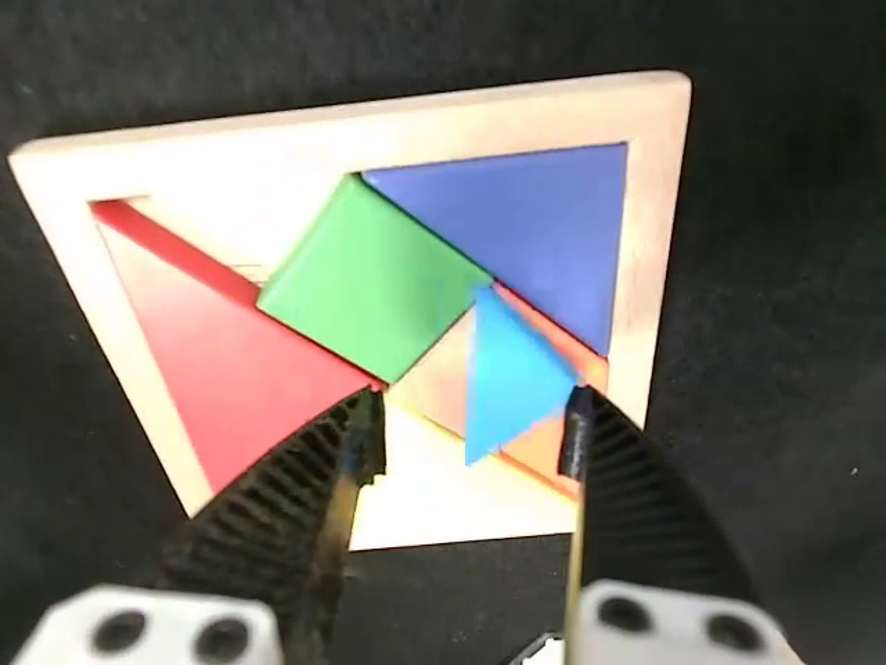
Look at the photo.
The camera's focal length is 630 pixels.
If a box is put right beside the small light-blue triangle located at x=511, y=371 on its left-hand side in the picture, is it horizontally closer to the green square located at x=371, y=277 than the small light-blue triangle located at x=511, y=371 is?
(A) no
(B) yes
B
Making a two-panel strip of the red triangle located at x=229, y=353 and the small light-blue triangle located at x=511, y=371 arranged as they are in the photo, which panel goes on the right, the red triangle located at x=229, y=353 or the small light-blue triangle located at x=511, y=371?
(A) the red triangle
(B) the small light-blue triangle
B
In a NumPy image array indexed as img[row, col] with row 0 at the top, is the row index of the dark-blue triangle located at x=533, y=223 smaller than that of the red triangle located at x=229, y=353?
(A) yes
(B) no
A
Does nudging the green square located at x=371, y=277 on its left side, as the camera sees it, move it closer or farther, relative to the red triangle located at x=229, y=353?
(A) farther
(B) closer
A
